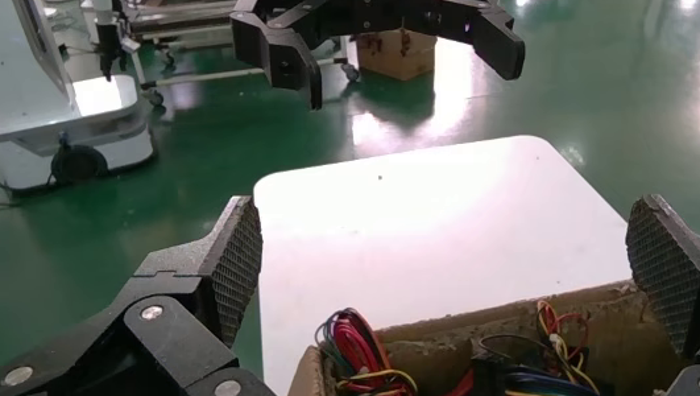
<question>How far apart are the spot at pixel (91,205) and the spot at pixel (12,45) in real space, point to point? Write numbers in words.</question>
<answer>Fifty-seven centimetres</answer>
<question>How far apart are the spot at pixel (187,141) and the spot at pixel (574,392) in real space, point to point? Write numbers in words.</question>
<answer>Two hundred ten centimetres</answer>
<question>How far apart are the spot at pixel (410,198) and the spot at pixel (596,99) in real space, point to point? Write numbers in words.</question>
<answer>One hundred sixty-nine centimetres</answer>
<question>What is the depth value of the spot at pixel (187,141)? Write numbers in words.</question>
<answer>Two hundred twenty-eight centimetres</answer>
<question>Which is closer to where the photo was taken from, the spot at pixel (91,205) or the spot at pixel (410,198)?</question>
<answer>The spot at pixel (410,198)</answer>
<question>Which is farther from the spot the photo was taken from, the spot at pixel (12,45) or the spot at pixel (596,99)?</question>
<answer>The spot at pixel (596,99)</answer>
